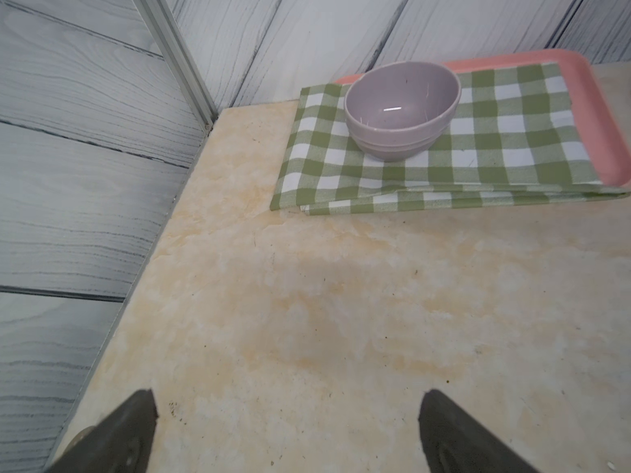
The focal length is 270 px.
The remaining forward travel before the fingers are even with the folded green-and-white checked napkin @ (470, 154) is 22.6 cm.
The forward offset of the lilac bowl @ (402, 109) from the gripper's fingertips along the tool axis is 28.7 cm.
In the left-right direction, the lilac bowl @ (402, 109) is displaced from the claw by 14.9 cm right.
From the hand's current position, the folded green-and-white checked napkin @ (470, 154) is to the right.
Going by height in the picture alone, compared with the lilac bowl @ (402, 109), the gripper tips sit lower.
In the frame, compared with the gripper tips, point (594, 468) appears lower.
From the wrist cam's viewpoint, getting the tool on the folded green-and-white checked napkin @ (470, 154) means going up.
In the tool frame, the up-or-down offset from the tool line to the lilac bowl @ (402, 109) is 7.1 cm up.
